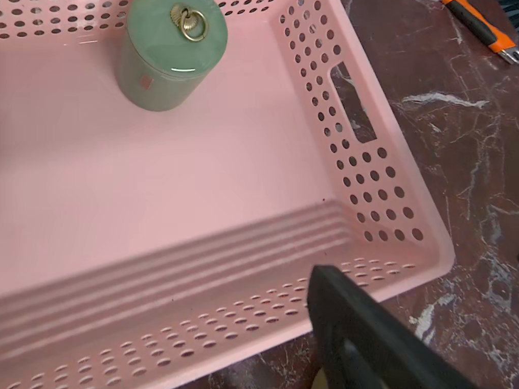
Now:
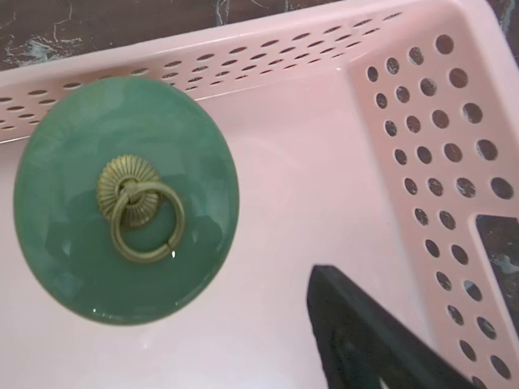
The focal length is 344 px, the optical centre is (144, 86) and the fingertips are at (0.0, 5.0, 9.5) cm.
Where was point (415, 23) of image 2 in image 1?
out of view
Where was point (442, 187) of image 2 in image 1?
[316, 64]
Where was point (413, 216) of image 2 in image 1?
[305, 88]
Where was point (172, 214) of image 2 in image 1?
[202, 25]
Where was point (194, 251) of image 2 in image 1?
[211, 42]
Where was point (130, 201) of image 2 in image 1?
[187, 16]
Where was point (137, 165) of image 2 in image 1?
[187, 5]
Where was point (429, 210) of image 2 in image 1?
[311, 80]
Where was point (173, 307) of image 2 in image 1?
[203, 66]
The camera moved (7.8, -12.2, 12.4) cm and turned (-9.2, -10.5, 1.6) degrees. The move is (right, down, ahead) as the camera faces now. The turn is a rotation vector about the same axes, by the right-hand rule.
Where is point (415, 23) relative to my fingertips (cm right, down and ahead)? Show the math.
In image 1: out of view, so can't triangulate
Estimated depth ~ 16.2 cm
Right of the camera ~ 12.8 cm
Down from the camera ~ -2.8 cm
Offset = (right, down, depth) - fingertips = (12.8, -2.8, 16.2) - (0.0, 5.0, 9.5) = (12.8, -7.8, 6.7) cm
Between the fingers? no
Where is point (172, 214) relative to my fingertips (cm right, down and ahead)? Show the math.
In image 1: (202, 25)
Lens distortion: small
Corrected for the turn = (202, 25) rotated by (9.2, 10.5, -1.6) degrees = (271, -42)
Disparity in y = -42 - 214 = -256 px
Pixels from centre = -42 - 86 = -128 px
Depth = (focal length * move down - pixels from centre * move ahead) / disparity = (344 * (-12.2) - (-128) * 12.4) / (-256) = (-4196.8 - (-1587.2)) / (-256) = -2609.6 / (-256) = 10.2 cm
Right of the camera ~ 0.8 cm
Down from the camera ~ 3.6 cm
Offset = (right, down, depth) - fingertips = (0.8, 3.6, 10.2) - (0.0, 5.0, 9.5) = (0.8, -1.4, 0.7) cm
Between the fingers? maybe
